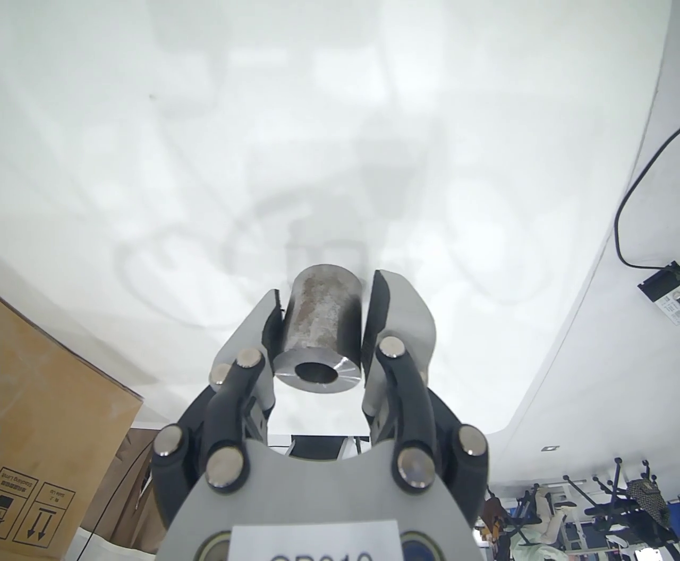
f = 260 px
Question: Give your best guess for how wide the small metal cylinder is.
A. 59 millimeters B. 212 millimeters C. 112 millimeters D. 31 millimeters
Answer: D

